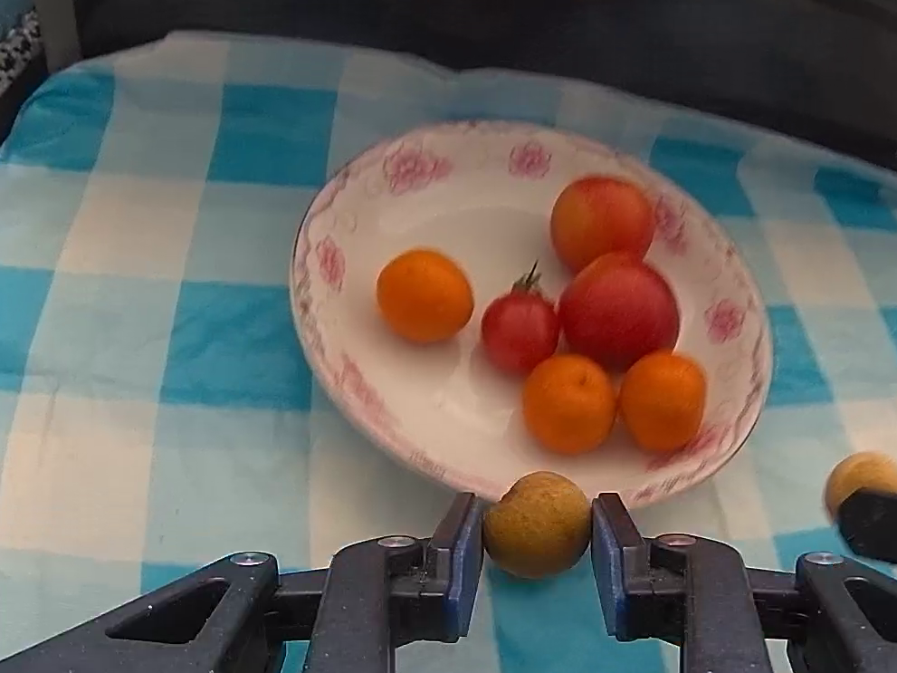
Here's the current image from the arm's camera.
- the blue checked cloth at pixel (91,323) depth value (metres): 0.22
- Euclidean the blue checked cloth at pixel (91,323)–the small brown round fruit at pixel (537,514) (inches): 8
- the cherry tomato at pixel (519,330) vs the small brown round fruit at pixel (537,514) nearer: small brown round fruit
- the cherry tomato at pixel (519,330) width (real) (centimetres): 3
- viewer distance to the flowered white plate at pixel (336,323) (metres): 0.23
